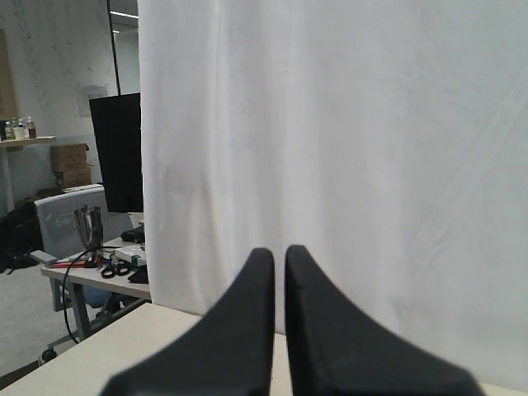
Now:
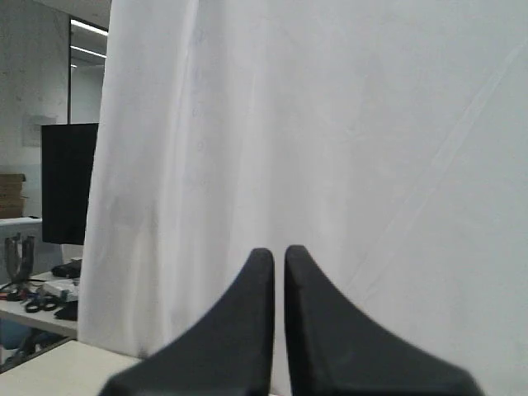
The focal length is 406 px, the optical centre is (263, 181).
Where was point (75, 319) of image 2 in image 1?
[147, 283]
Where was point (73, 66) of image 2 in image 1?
[115, 32]
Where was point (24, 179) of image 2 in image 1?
[87, 148]
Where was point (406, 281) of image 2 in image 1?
[476, 233]
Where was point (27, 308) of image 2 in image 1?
[103, 274]
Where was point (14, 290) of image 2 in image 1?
[90, 258]
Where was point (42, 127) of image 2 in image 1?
[90, 101]
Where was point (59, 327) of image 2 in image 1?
[135, 290]
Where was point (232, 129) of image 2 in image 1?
[273, 85]
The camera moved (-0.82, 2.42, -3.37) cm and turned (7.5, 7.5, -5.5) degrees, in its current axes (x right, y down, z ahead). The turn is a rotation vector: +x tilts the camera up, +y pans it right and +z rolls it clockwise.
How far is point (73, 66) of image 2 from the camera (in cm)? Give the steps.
Same point in image 1: (115, 32)
Lens distortion: small
Corrected for the turn = (115, 32) rotated by (-7.5, -7.5, 5.5) degrees = (72, 67)
Shift in x = 72 − 73 = -1 px, too small to triangulate
Depth by eye ≈ 477.7 cm
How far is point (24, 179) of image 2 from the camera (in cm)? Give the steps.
Same point in image 1: (87, 148)
Lens distortion: small
Corrected for the turn = (87, 148) rotated by (-7.5, -7.5, 5.5) degrees = (23, 180)
Shift in x = 23 − 24 = -1 px, too small to triangulate
Depth by eye ≈ 458.0 cm
